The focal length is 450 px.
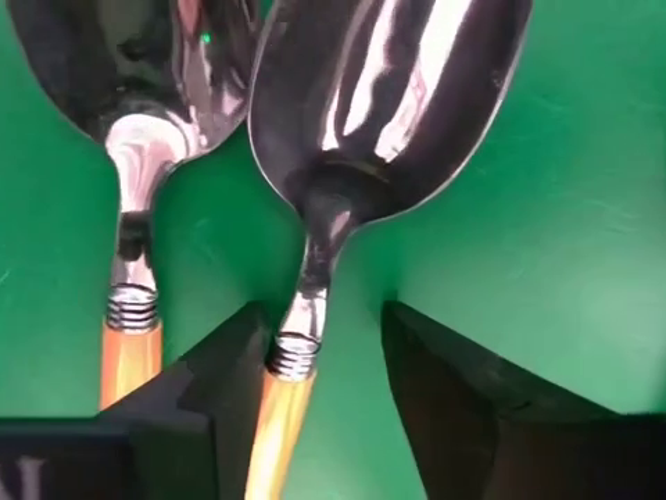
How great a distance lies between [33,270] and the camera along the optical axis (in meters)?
0.100

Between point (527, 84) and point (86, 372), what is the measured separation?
12.3cm

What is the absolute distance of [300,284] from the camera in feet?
0.314

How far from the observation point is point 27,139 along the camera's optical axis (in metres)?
0.086

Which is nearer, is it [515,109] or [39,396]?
[515,109]

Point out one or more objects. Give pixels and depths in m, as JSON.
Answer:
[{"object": "ferrule", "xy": [294, 353], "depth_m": 0.100}]

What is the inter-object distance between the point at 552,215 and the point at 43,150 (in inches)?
4.20

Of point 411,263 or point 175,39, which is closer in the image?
point 175,39

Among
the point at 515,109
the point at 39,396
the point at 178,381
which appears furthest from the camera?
the point at 39,396

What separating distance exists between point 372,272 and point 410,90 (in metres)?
0.042

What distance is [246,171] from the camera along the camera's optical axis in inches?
3.60

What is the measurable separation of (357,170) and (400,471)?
9.8 cm

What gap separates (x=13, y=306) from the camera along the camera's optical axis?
0.104 metres

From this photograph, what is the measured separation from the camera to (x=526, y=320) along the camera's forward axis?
112mm

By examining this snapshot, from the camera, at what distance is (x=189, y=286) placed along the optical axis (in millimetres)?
103

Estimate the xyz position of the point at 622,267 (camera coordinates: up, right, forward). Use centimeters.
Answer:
(-0.4, 6.4, 10.6)

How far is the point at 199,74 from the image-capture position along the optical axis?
3.00 inches

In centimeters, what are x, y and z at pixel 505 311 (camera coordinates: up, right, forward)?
(-1.5, 4.1, 11.1)
